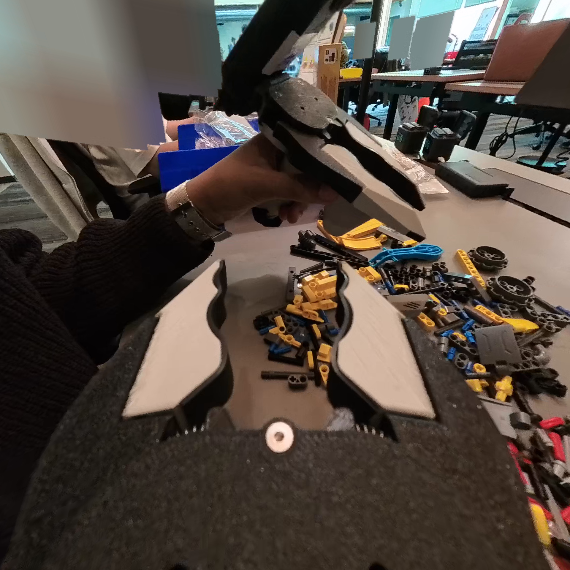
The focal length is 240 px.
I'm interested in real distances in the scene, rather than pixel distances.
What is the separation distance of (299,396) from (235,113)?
0.23m

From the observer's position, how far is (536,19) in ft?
13.10

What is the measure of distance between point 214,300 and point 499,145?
216.3cm

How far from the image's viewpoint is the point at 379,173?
0.21m

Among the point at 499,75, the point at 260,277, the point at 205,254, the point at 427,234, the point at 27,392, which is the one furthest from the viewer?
the point at 499,75

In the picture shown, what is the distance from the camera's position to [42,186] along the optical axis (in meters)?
0.77

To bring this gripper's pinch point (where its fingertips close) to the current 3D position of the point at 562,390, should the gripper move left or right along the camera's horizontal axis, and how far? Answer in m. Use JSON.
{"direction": "right", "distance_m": 0.197}

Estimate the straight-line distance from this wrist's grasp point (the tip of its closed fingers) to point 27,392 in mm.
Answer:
184

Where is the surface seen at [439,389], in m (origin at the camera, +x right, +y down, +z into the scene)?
(0.043, 0.029, 0.066)

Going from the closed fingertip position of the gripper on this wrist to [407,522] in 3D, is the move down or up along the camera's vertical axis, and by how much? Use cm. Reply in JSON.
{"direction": "down", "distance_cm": 5.5}

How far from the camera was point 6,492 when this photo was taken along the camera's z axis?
13.4 centimetres

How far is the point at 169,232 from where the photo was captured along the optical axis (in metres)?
0.21

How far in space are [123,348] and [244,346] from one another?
147 millimetres

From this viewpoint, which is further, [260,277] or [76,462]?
[260,277]

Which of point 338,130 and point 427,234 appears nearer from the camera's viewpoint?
point 338,130

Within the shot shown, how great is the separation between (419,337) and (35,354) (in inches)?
9.11

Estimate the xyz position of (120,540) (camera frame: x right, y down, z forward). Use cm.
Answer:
(-2.7, 4.2, 3.9)

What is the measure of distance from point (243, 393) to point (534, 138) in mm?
4758

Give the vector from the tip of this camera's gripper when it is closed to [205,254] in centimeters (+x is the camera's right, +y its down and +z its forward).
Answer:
(-7.9, -1.6, 8.4)

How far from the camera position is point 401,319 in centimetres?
9.0

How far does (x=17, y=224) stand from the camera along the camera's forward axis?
6.572 ft

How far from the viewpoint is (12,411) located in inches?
5.68

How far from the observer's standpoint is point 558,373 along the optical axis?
0.616 feet

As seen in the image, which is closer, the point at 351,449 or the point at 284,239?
the point at 351,449

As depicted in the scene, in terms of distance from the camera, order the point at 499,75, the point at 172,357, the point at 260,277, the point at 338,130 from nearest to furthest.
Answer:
the point at 172,357 → the point at 338,130 → the point at 260,277 → the point at 499,75

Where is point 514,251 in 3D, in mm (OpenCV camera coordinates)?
(288, -42, 301)

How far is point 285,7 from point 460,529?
0.22m
